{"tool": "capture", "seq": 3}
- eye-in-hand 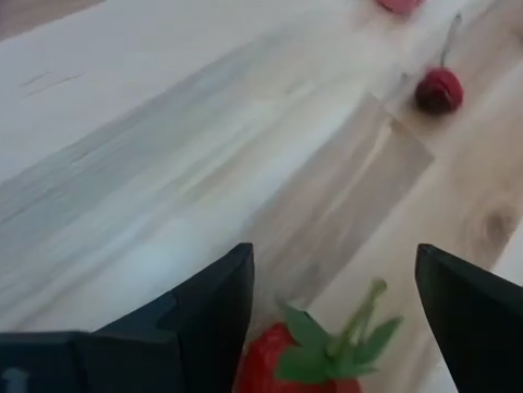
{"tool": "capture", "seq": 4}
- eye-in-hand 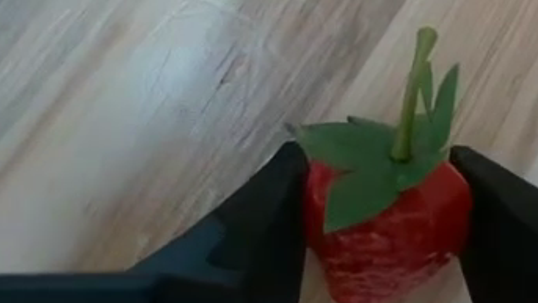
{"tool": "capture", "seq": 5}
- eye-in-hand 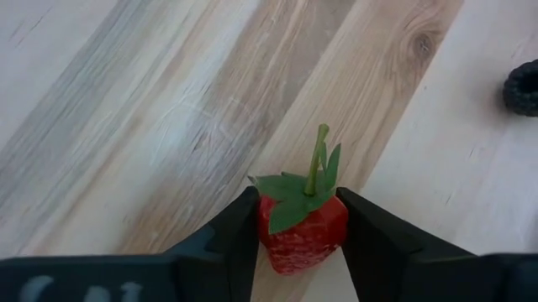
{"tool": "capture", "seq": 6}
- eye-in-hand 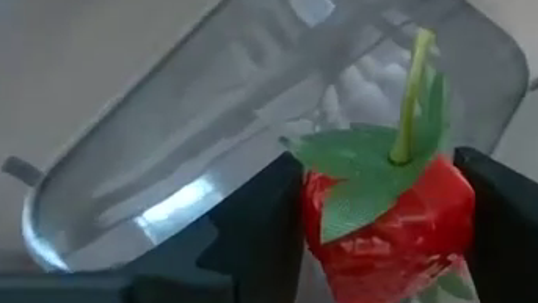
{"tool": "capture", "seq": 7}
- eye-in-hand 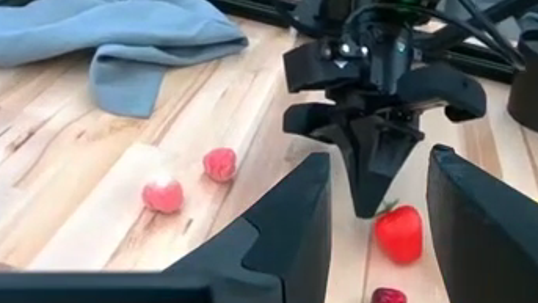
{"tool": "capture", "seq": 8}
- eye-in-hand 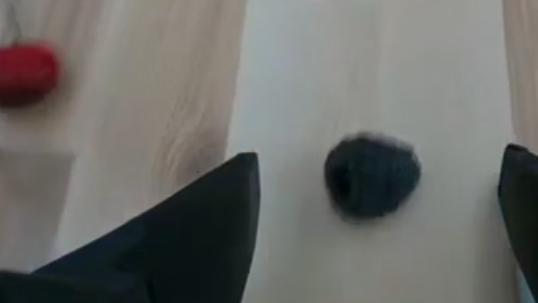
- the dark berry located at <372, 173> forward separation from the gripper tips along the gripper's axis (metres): 0.02
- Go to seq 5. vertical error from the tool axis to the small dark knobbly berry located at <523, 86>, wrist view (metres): up 0.04
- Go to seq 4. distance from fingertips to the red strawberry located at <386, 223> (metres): 0.03
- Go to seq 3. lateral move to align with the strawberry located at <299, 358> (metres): left 0.01
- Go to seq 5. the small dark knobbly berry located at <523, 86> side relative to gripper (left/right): right
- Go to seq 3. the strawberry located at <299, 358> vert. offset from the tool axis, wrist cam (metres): down 0.02
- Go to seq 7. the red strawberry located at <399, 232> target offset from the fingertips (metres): right 0.04; down 0.19; forward 0.23
